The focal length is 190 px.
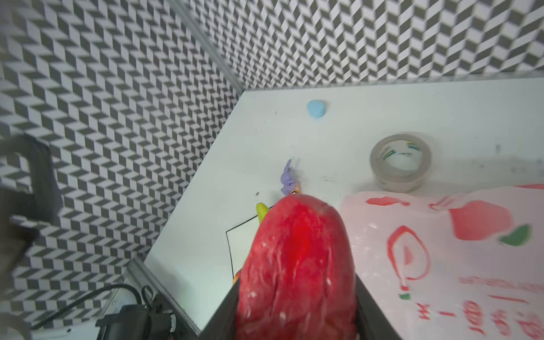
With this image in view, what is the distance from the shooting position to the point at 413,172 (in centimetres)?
35.6

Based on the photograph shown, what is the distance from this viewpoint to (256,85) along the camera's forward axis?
755 mm

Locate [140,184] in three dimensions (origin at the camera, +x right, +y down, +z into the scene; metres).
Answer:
(-0.471, 0.034, 0.624)

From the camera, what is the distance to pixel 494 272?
17.4 cm

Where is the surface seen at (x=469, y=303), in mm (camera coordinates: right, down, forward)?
(171, 111, 173)

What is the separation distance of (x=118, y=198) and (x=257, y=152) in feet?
1.476

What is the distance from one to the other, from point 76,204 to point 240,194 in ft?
1.445

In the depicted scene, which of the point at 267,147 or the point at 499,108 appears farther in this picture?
the point at 267,147

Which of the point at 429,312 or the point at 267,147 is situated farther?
the point at 267,147

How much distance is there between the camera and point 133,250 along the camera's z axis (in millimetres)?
647

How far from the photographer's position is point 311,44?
51.9 centimetres

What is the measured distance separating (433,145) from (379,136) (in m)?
0.099

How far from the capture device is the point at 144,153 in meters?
0.617

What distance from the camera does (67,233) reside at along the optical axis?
20.00 inches

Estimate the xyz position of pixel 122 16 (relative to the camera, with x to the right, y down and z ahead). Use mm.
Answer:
(-430, -395, 509)

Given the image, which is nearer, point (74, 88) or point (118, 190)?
point (74, 88)

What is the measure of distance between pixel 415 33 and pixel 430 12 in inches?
1.52

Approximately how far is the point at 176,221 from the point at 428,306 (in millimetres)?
634

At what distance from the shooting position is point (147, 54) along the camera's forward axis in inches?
22.47

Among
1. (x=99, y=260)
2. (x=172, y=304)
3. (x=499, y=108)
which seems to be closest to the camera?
(x=499, y=108)

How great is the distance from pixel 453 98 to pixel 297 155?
0.352 m

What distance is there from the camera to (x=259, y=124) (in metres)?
0.635

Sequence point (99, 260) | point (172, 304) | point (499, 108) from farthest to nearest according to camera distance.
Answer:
1. point (99, 260)
2. point (172, 304)
3. point (499, 108)
